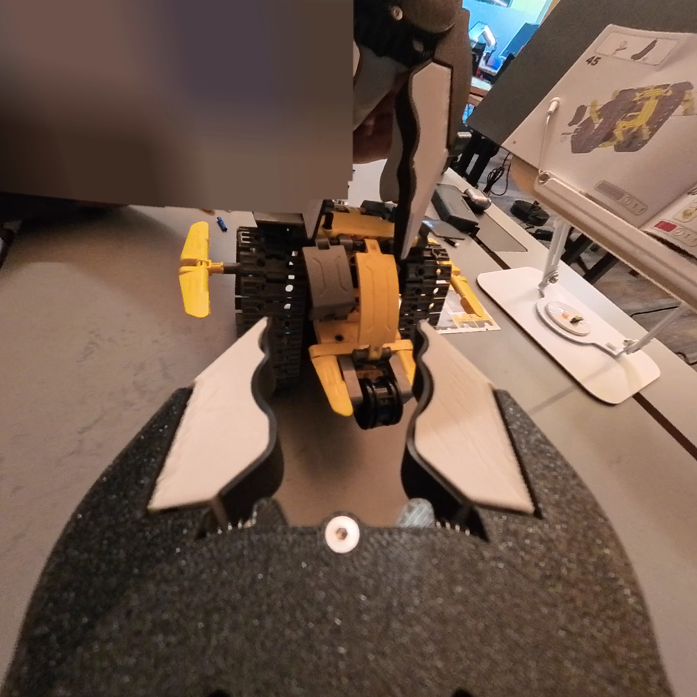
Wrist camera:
Is the separation between the spot at column 461, row 463 and the camera under 3 cm? Answer yes or no.

No

Tell me the distance between the spot at column 52, row 469 and the spot at column 461, row 463. No need to be exact.

Straight-line distance, the spot at column 52, row 469 to the spot at column 461, row 463: 22 cm.

For this image, determine the depth of the spot at column 159, row 431. No need to be exact.

The spot at column 159, row 431 appears at a camera distance of 8 cm.

which is deeper the spot at column 604, row 176 or the spot at column 207, row 249

As for the spot at column 604, row 176 and the spot at column 207, row 249, the farther away is the spot at column 604, row 176.

Does the spot at column 20, row 470 or the spot at column 479, row 126 sit farther from the camera?

Of the spot at column 20, row 470 and the spot at column 479, row 126, the one farther from the camera is the spot at column 479, row 126.

Depth reading at the spot at column 52, row 469? No need to be exact.

The spot at column 52, row 469 lies at roughly 17 cm from the camera.

